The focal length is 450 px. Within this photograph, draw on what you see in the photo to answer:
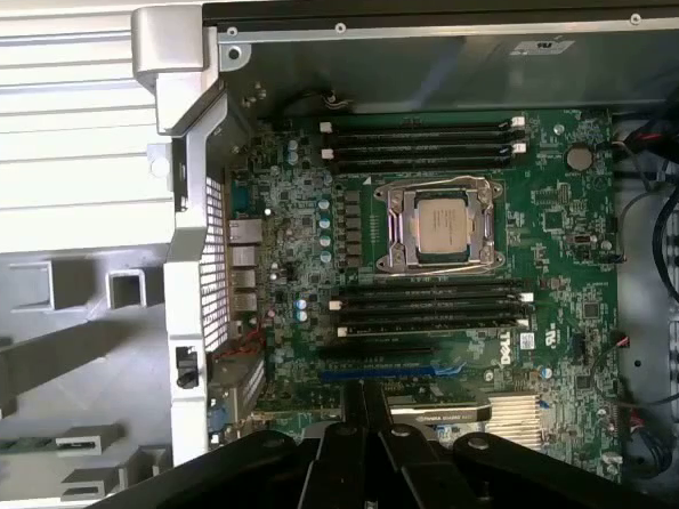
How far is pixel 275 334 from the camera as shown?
1.175ft

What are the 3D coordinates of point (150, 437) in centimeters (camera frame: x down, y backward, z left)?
(15.4, -36.8, 15.9)

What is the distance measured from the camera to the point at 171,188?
0.729 feet

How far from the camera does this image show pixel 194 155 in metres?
0.222

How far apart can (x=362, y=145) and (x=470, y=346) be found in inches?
7.17

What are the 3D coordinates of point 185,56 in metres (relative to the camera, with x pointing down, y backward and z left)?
(-0.093, -0.208, 0.072)

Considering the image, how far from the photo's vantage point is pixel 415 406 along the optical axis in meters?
0.289

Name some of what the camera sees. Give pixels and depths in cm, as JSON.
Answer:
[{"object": "CPU", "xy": [443, 223], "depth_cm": 35.3}]

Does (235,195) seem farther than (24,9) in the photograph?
No

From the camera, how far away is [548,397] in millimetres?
363

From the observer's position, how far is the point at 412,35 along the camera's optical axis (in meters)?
0.210

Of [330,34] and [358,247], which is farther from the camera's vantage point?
[358,247]

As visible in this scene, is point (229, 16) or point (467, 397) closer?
point (229, 16)

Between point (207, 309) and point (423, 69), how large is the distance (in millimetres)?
196

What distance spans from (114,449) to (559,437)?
1.201 feet

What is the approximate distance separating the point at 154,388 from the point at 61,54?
0.966 ft

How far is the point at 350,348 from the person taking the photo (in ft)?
1.175

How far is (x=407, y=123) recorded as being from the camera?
0.359m
